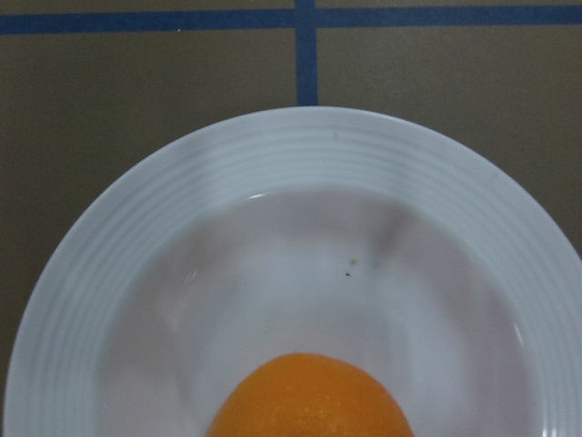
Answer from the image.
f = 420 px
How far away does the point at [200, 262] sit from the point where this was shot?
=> 16.8 cm
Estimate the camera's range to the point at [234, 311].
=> 17.6 cm
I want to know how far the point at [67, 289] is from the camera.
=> 15.5 cm
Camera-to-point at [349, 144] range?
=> 16.2 cm
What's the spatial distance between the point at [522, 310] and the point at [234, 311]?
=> 11.2 cm
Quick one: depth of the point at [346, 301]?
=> 17.8 cm
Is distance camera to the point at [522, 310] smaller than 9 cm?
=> no
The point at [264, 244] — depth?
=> 17.0 cm
